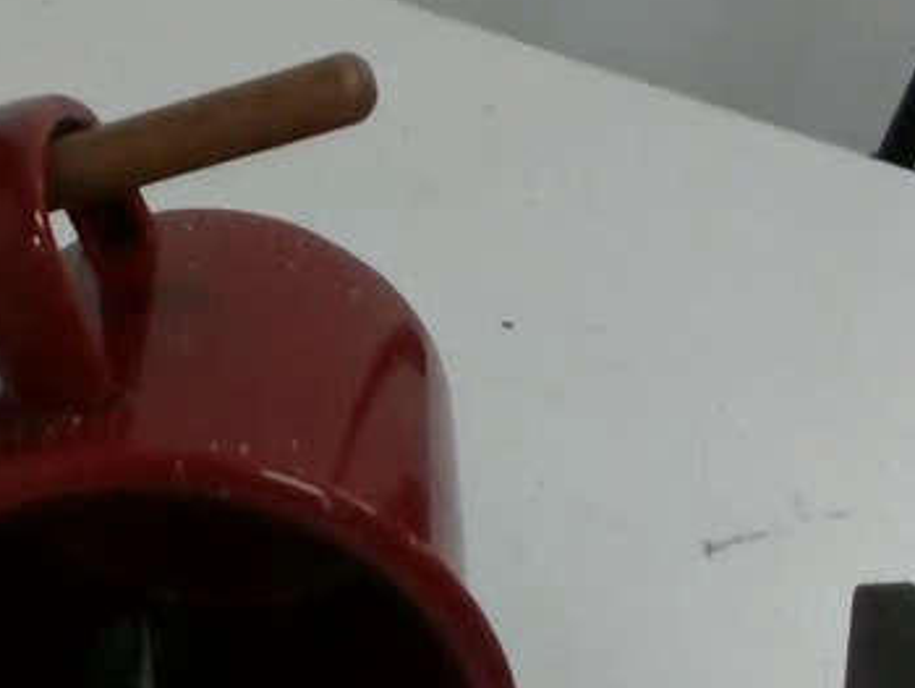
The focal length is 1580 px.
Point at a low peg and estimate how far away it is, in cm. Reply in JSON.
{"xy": [218, 113], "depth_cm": 20.7}
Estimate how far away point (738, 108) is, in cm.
101.3
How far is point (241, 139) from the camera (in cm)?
20.9
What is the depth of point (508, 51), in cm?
64.0
